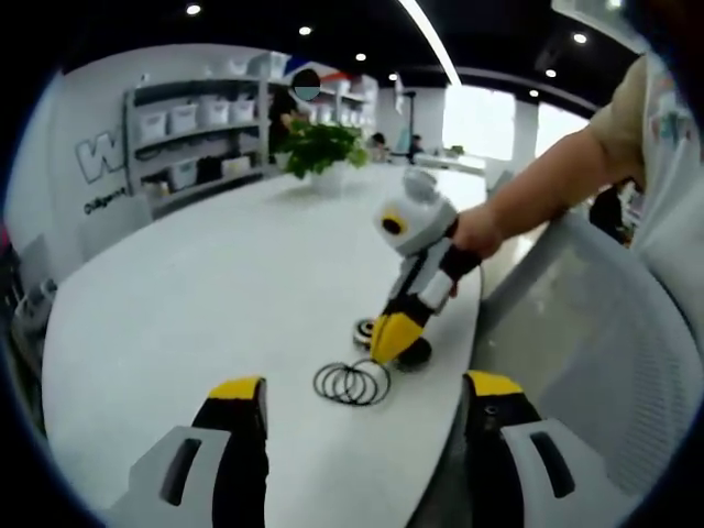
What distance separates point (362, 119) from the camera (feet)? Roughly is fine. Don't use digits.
Twelve feet.
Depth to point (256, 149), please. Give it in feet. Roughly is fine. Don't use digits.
Eight feet.
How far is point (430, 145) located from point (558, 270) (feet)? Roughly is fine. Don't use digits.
Sixteen feet.
